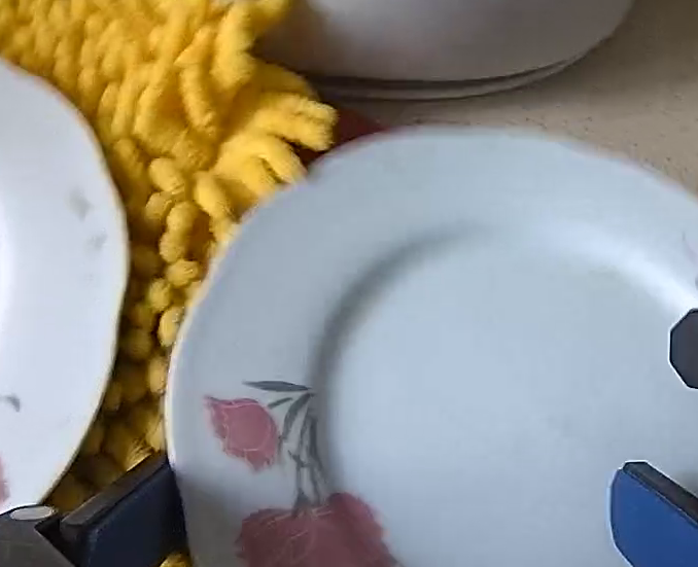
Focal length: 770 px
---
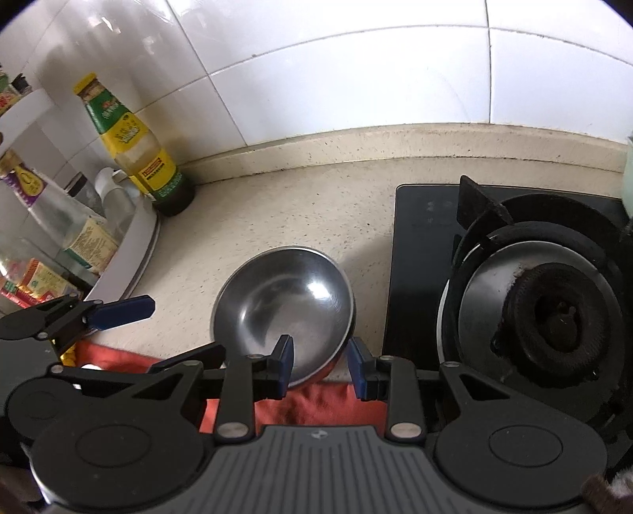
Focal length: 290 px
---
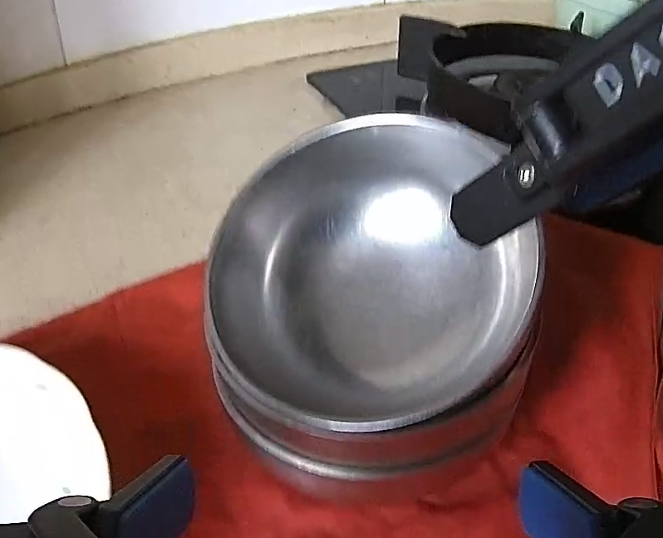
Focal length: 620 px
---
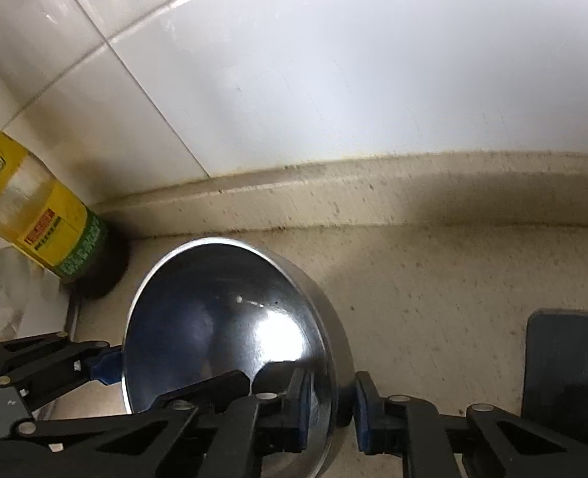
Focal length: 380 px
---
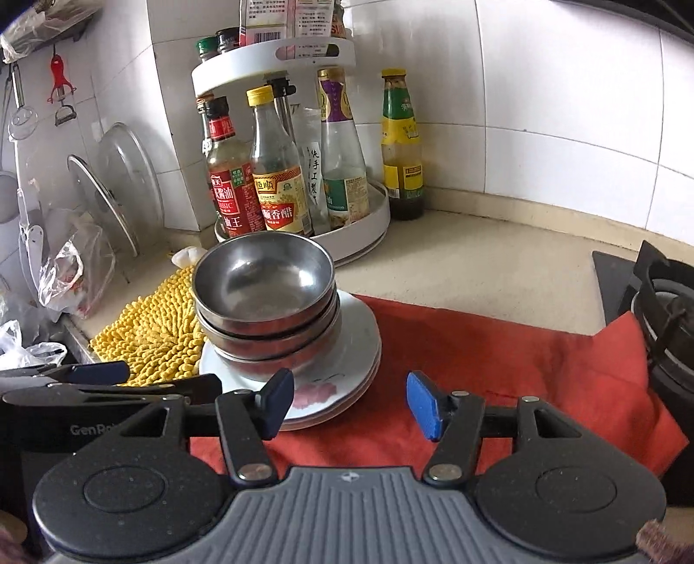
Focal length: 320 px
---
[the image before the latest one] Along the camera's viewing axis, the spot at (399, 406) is 89mm out.
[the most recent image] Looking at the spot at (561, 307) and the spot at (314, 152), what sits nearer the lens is the spot at (561, 307).
